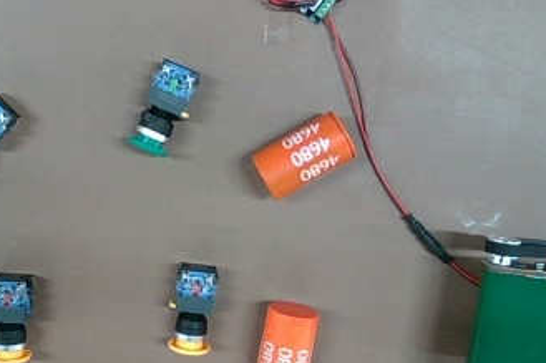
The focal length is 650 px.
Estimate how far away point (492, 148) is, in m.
0.57
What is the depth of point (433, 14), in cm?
55.5
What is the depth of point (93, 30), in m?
0.56
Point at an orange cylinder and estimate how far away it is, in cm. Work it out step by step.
Position in the image: (311, 151)
Edges: (263, 177), (346, 132)
Span in the image = √((346 − 263)² + (177 − 132)²) = 94 px
True span ≈ 7.8 cm
Depth = focal length × true span ÷ span in the image = 650 × 7.8 ÷ 94 = 53.9 cm
